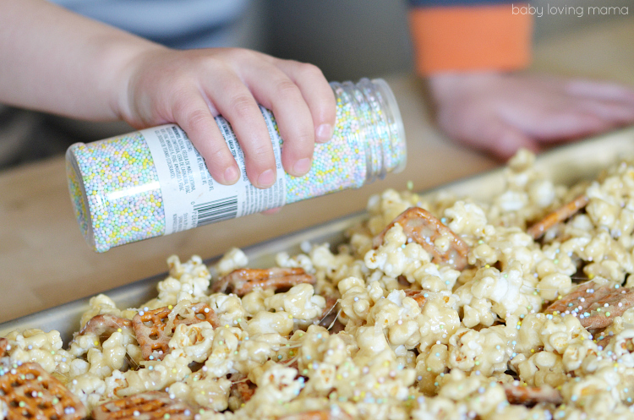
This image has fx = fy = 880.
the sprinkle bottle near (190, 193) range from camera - 28 cm
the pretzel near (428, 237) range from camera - 29 cm
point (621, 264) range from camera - 29 cm
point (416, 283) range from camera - 28 cm
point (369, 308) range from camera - 27 cm
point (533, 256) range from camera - 29 cm
